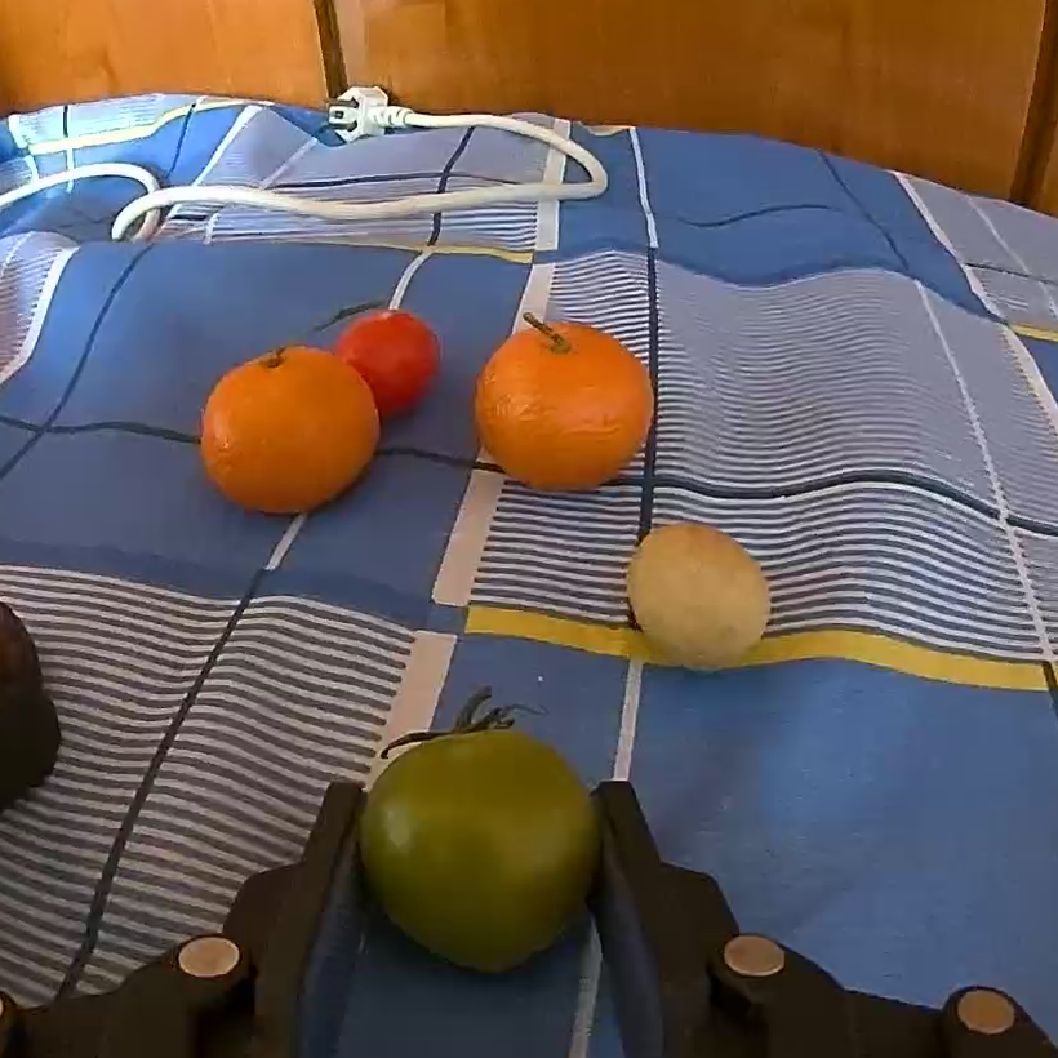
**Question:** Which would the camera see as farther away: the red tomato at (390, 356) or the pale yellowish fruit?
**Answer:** the red tomato

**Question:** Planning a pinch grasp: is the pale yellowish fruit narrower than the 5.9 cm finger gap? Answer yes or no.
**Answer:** yes

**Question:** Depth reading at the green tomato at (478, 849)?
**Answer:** approx. 9.7 cm

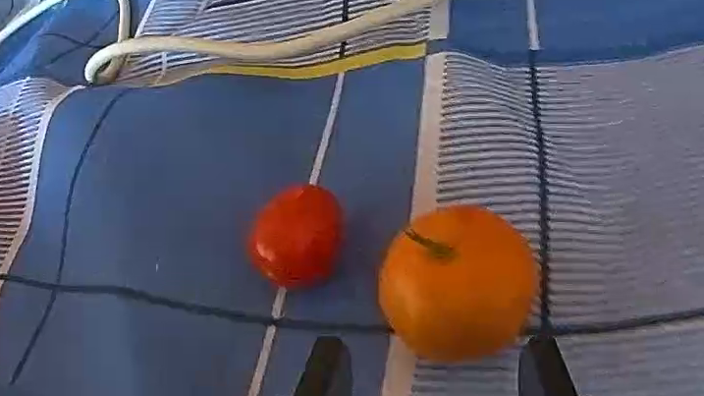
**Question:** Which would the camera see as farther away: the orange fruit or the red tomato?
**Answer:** the red tomato

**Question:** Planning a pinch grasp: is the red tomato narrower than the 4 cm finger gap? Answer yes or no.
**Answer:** yes

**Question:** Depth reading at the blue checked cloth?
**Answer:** approx. 16.7 cm

